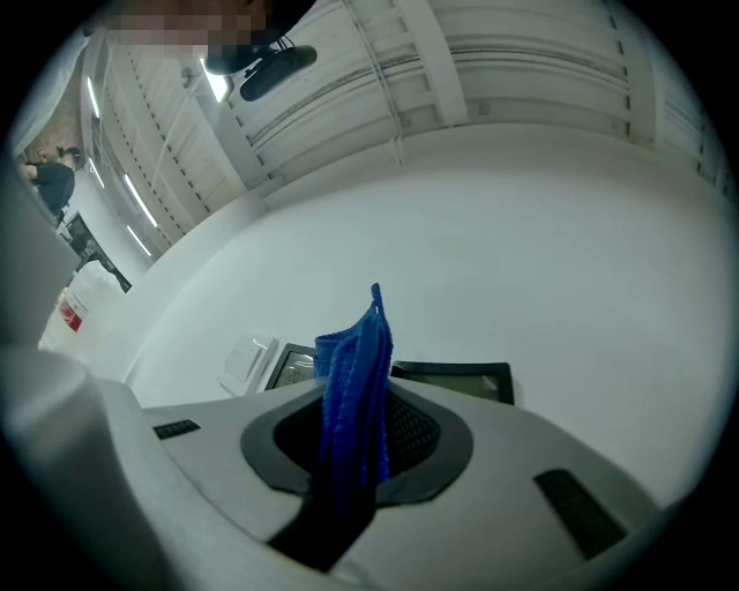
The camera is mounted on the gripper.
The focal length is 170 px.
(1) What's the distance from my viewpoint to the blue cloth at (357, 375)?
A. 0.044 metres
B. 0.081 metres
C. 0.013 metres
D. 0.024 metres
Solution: B
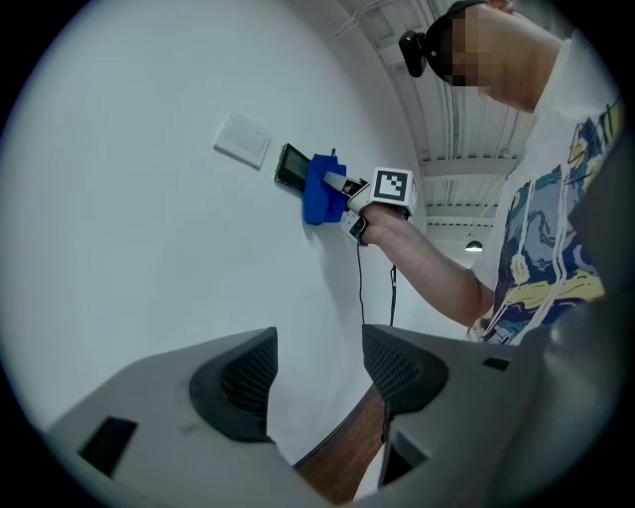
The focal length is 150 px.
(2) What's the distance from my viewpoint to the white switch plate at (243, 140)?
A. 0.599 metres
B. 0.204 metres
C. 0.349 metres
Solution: B
